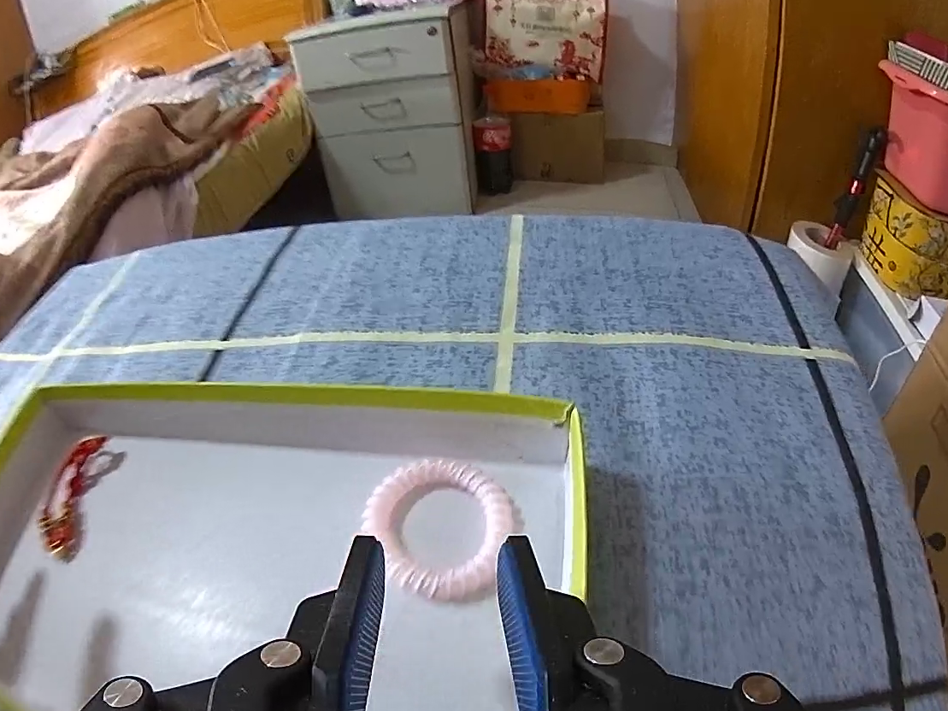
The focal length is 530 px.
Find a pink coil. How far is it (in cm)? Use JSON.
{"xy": [419, 478], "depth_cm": 19.1}
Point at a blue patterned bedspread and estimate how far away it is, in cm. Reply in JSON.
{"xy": [750, 536], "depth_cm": 16.2}
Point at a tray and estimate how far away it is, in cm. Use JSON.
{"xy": [224, 513], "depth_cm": 19.8}
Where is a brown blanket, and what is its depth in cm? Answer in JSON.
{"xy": [48, 201], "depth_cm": 85.8}
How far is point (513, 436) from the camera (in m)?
0.188
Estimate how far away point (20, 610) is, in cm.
17.4
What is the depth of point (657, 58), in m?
1.206
